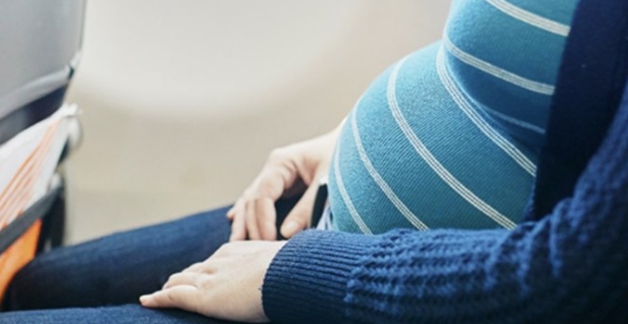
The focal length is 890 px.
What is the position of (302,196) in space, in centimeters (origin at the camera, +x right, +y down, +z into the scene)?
(-1, 4, 113)

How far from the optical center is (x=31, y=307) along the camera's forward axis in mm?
1179

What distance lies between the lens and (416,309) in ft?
2.25

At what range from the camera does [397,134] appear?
33.4 inches

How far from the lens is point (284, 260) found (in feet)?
2.66

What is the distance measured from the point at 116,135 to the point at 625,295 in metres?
1.18

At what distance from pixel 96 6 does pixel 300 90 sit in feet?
1.25

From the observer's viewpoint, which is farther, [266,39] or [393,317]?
[266,39]

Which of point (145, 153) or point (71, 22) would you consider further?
point (145, 153)

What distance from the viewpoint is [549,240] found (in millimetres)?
634

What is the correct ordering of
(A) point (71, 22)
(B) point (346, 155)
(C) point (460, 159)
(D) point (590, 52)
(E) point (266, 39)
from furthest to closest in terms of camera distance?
(E) point (266, 39), (A) point (71, 22), (B) point (346, 155), (C) point (460, 159), (D) point (590, 52)

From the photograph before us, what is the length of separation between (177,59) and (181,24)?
7cm

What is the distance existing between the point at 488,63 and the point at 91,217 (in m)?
1.19

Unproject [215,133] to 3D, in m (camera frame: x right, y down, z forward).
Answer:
(-0.18, -0.05, 1.62)

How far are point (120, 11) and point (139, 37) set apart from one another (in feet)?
0.18

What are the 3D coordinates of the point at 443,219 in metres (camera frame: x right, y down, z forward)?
(0.11, 0.05, 0.79)

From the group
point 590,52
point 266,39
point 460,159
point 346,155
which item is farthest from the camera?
point 266,39

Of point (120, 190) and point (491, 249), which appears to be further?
point (120, 190)

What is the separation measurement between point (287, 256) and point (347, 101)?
2.55 feet

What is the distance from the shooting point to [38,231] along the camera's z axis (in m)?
1.33

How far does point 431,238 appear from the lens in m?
0.72

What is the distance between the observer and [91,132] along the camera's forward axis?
1.63m

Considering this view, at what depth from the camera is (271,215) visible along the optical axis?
1104 mm
